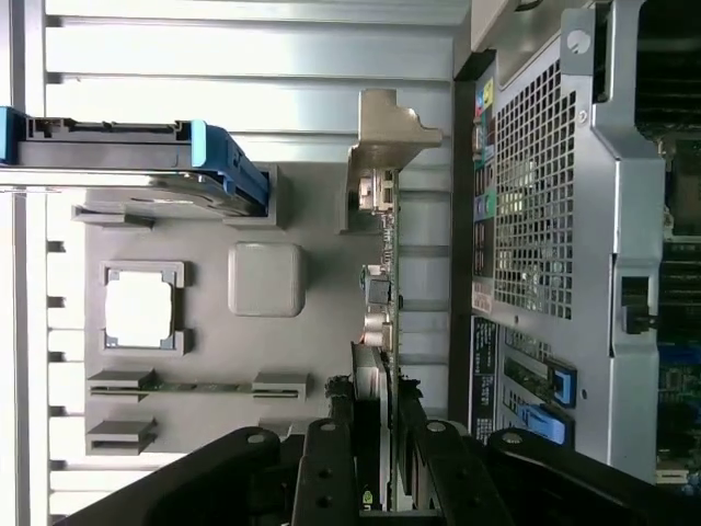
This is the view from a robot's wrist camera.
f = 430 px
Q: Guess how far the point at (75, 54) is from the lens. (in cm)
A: 30.2 centimeters.
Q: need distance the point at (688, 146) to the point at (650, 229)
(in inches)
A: 8.3 inches.
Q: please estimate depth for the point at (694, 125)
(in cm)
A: 29.3 centimeters.
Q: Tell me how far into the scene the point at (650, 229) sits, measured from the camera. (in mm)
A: 144 millimeters.
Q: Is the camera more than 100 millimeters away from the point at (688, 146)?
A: Yes.
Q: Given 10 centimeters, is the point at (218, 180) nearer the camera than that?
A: No.
